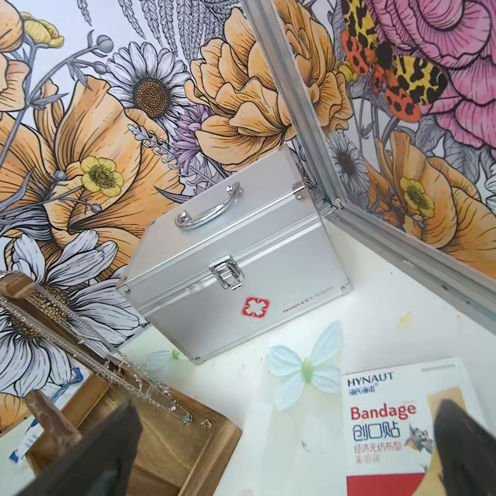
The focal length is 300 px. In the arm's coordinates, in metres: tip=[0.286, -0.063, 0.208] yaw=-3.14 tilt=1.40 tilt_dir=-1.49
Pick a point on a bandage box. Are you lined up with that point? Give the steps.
Bandage box: at (387, 421)
Spot straight below the gripper: below the image
Error right in the image ~ 0.007 m
Error up in the image ~ 0.060 m
Image right, in the arm's axes = (cos(yaw), sin(yaw)) = (cos(-3.14), sin(-3.14)) = (-1.000, -0.002)
Image up, in the arm's axes = (-sin(yaw), cos(yaw)) = (0.002, -1.000)
Move = error right * image right + error up * image up = 0.007 * (-1.000, -0.002) + 0.060 * (0.002, -1.000) = (-0.007, -0.060) m
Goal = tip + move = (0.286, -0.063) + (-0.007, -0.060) = (0.279, -0.123) m
Distance to move = sqrt((-0.007)**2 + (-0.060)**2) = 0.060 m
Lined up (within 0.02 m)? 0.060 >= 0.02, so no
